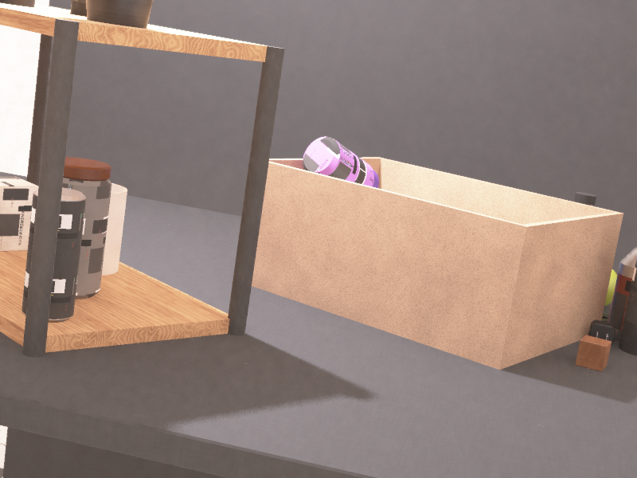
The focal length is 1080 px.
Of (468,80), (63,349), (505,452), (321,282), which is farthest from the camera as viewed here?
(468,80)

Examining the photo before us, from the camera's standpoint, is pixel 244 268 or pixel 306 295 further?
pixel 306 295

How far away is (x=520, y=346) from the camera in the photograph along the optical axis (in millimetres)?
1277

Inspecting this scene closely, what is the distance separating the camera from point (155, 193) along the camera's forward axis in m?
2.157

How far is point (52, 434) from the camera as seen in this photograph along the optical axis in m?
0.943

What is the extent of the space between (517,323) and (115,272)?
49.8 cm

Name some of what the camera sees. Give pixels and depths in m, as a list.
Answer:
- jar (338, 162): 1.448 m

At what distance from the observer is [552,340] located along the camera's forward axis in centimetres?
135.3

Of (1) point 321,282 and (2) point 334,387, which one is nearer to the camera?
(2) point 334,387

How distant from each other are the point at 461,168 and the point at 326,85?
0.985 feet

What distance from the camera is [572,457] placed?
1001 millimetres

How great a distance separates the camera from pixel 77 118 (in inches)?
85.27

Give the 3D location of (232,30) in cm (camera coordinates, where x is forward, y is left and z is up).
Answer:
(207.2, 16.6, 40.1)

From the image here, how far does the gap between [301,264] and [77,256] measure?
1.214ft

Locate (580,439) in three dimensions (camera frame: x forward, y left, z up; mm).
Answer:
(1054, -256, -196)

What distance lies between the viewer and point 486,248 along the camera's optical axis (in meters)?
1.243

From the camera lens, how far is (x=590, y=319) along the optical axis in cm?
144.6

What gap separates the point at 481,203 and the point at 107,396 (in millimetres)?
754
